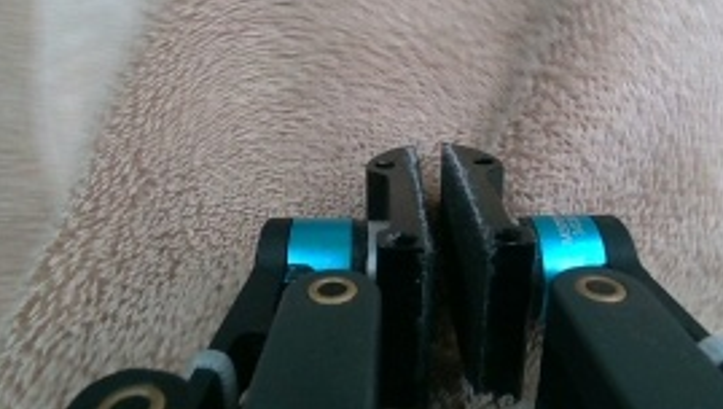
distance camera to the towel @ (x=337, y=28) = 14.4 cm
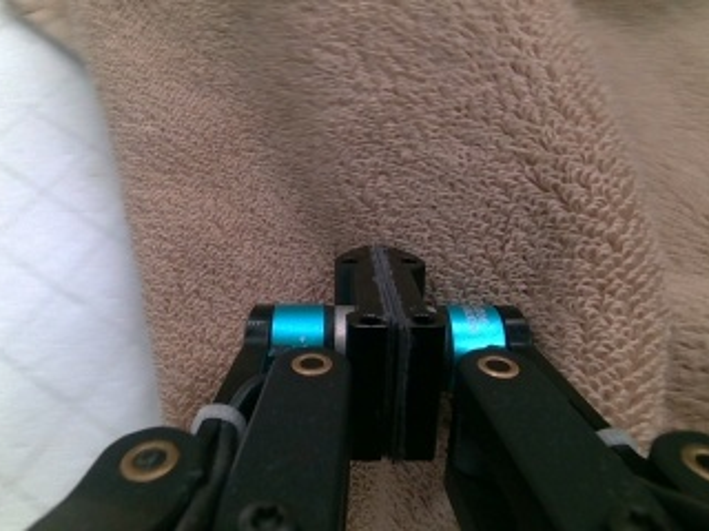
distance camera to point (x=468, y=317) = 8.5 cm
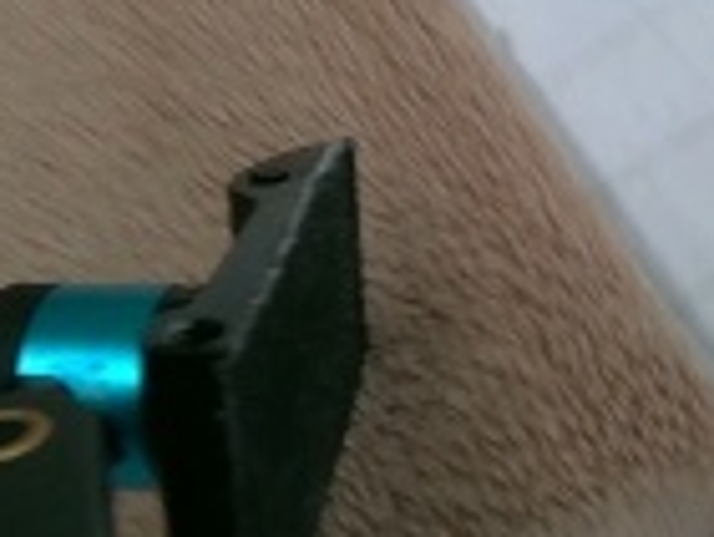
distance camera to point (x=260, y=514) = 7.3 cm
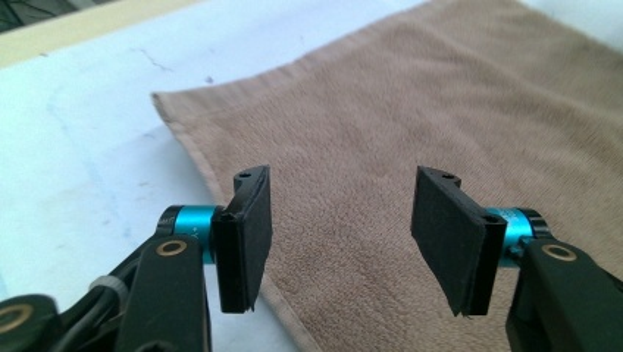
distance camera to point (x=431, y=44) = 26.7 cm
